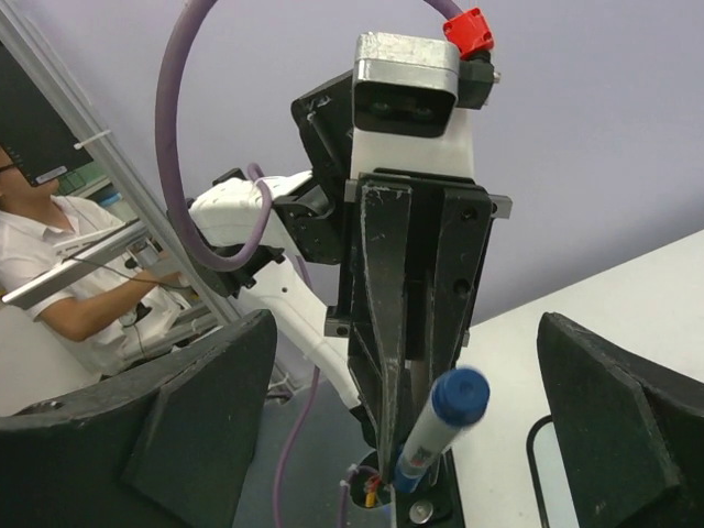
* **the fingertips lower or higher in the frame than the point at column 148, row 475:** Higher.
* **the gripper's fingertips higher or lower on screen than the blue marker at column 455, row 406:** Higher.
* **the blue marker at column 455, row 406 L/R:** Right.
